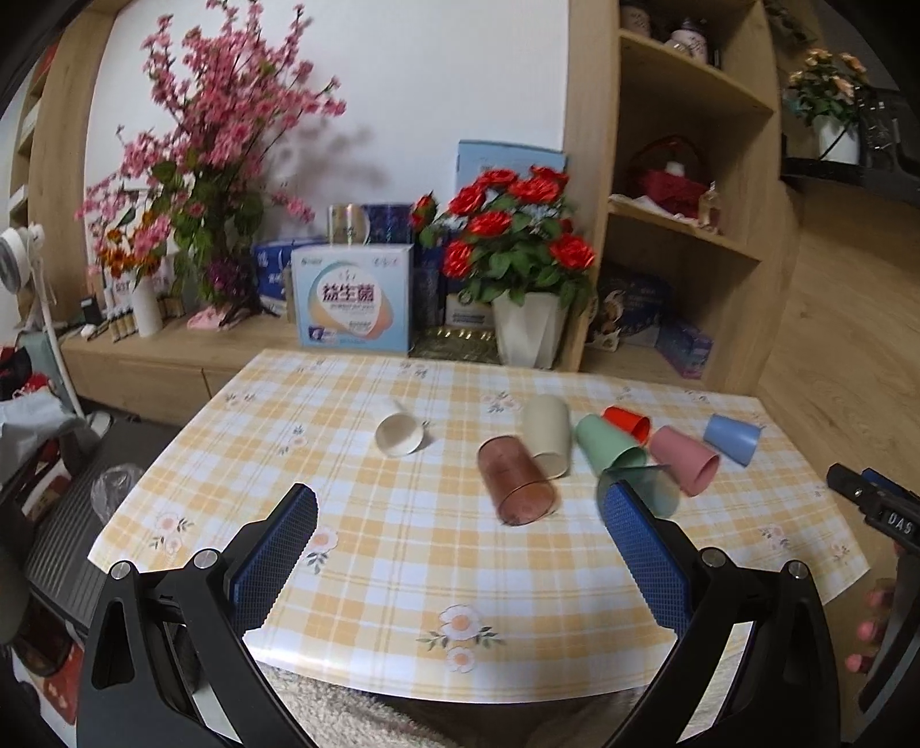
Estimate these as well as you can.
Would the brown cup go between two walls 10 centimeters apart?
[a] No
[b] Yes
b
